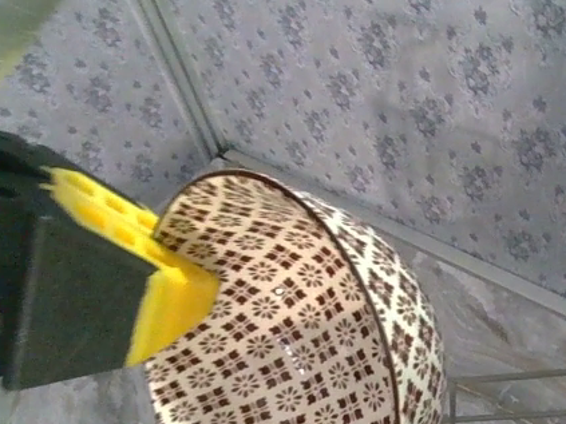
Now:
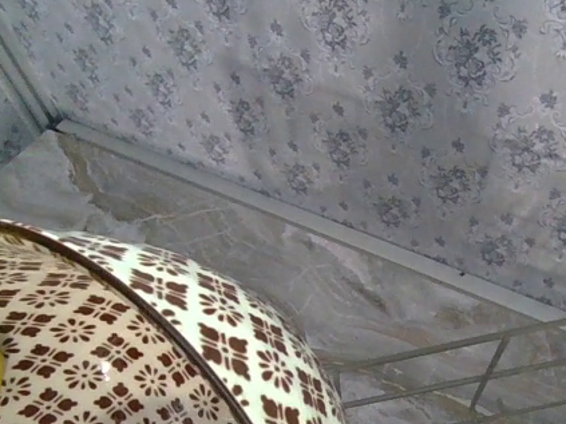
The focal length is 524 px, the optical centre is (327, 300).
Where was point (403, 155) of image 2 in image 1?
[536, 192]
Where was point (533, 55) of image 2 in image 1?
out of view
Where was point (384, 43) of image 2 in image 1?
[525, 89]
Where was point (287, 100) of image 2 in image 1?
[428, 138]
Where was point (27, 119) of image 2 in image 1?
[201, 148]
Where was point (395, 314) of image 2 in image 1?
[516, 344]
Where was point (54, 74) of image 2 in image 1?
[227, 111]
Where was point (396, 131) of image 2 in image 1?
[531, 169]
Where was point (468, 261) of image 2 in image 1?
out of view
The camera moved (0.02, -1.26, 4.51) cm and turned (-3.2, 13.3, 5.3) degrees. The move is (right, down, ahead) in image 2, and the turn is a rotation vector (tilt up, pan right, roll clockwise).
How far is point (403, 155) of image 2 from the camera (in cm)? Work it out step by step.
Same point in image 1: (536, 192)
Lens distortion: small
Corrected for the turn = (536, 192) rotated by (3.2, -13.3, -5.3) degrees = (395, 156)
Shift in x = 395 − 403 = -8 px, too small to triangulate
Estimated depth ≈ 48.6 cm
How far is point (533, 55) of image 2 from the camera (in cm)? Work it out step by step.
Same point in image 1: out of view, so can't triangulate
Estimated depth ≈ 35.4 cm
